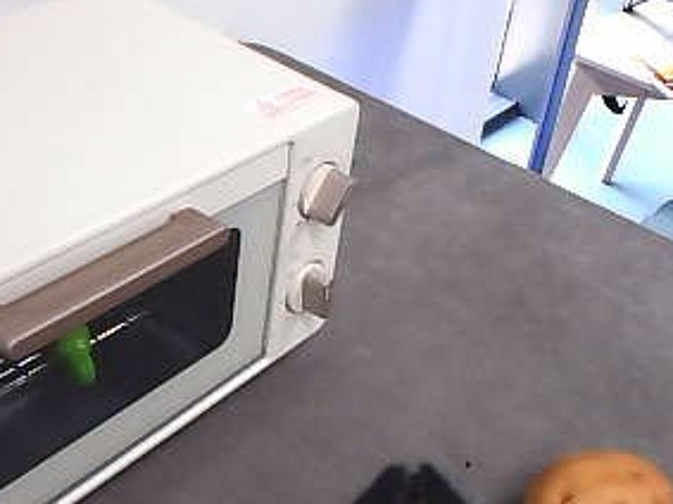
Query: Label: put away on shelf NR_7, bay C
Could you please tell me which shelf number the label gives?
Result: Shelf NR_7
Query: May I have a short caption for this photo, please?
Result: A white countertop oven with two knobs sits on a grey surface, with a rounded brown item nearby.
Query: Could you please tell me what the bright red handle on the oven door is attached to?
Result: The oven door's handle is brown, not red.
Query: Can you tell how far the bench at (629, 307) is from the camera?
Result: 86.0 centimetres
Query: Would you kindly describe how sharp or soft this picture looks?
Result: The picture is bright but somewhat soft, with little fine detail.
